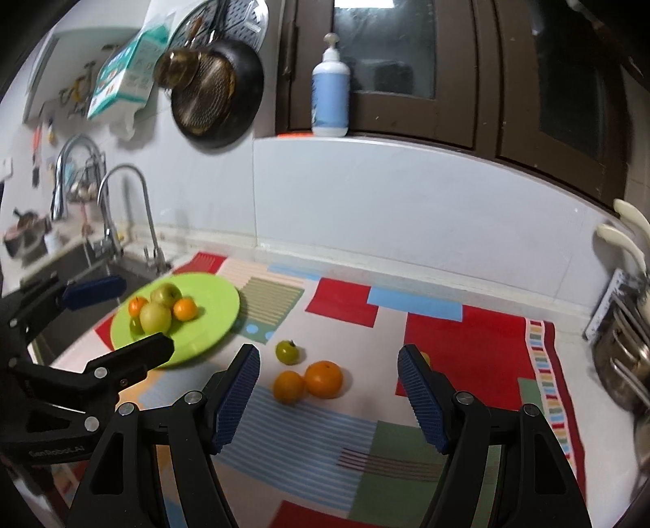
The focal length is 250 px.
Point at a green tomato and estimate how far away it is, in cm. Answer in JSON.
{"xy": [287, 351], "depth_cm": 28.0}
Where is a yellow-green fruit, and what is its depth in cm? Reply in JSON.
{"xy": [155, 317], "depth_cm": 27.9}
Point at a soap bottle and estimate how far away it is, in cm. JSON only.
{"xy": [330, 94], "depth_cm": 31.2}
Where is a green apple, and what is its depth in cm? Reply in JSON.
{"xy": [165, 294], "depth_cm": 32.0}
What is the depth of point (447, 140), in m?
0.34
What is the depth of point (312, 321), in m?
0.36
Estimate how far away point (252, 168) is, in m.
0.41
